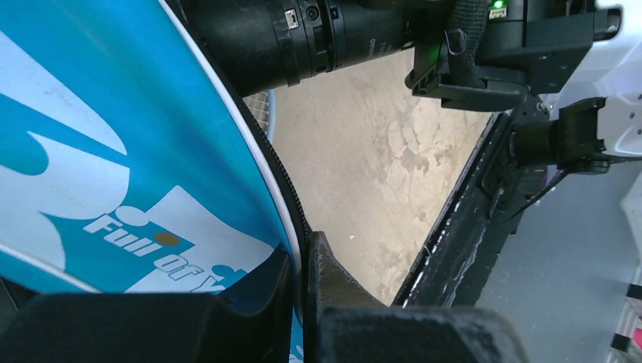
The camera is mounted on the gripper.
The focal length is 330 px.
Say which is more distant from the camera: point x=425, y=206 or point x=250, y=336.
Point x=425, y=206

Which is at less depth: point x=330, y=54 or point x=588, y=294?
Point x=330, y=54

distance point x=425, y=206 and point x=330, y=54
305 mm

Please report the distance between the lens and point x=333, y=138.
352 mm

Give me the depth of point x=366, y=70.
372 mm

